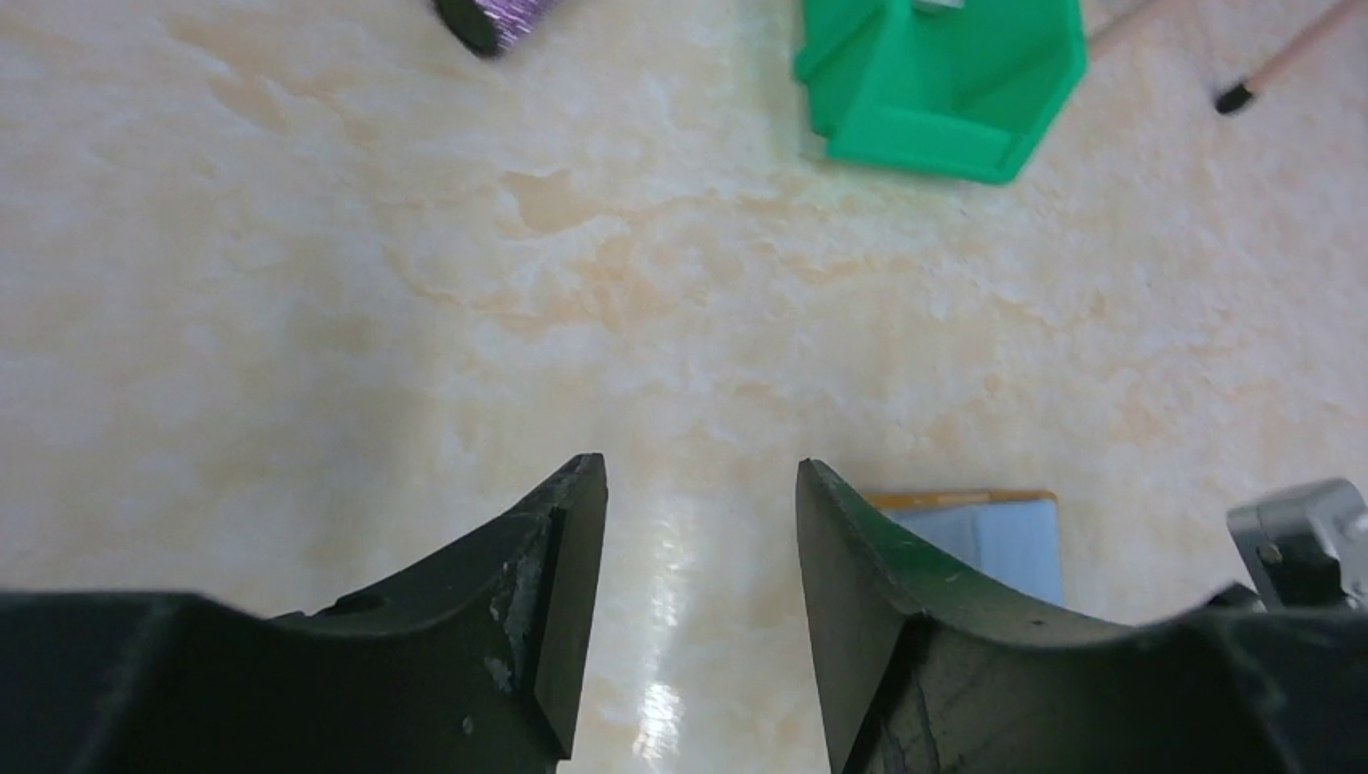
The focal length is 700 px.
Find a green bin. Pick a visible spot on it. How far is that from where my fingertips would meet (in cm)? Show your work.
Where the fingertips would meet: at (695, 478), depth ≈ 14.9 cm
Green bin: at (938, 87), depth ≈ 39.9 cm
Ahead = object depth - fingertip depth = 39.9 - 14.9 = 25.0 cm
Right of the fingertips ≈ 14.0 cm
Down from the fingertips ≈ -19.2 cm
Total distance = √(ahead² + right² + down²) = √(25.0² + 14.0² + (-19.2)²) = 34.5 cm
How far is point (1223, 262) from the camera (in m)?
0.504
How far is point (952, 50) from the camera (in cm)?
39.9
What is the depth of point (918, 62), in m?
0.394
